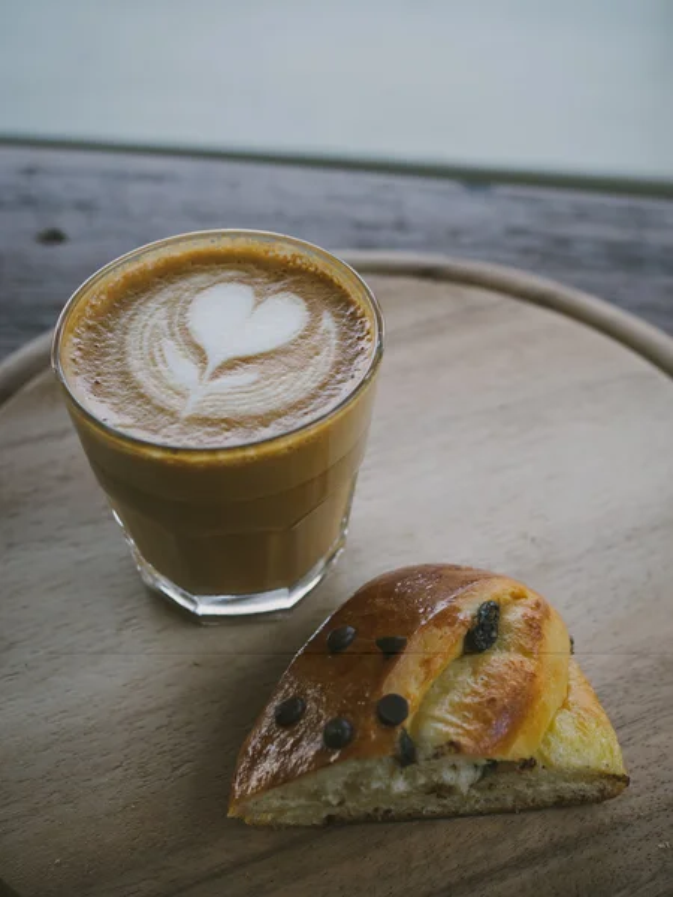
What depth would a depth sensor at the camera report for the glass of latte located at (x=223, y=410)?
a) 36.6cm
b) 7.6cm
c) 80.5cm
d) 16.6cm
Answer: a) 36.6cm
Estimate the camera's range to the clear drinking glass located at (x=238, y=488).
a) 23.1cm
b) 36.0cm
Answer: b) 36.0cm
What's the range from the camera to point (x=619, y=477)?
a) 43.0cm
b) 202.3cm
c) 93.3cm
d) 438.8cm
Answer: a) 43.0cm
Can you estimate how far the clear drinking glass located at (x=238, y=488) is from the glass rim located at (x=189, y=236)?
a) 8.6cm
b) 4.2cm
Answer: a) 8.6cm
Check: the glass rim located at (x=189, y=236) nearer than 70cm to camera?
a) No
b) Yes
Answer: b) Yes
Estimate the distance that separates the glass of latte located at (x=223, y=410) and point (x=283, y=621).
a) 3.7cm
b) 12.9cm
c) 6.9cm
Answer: c) 6.9cm
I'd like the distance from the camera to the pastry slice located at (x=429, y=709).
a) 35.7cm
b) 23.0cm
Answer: a) 35.7cm
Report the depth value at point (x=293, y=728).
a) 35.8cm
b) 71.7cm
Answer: a) 35.8cm
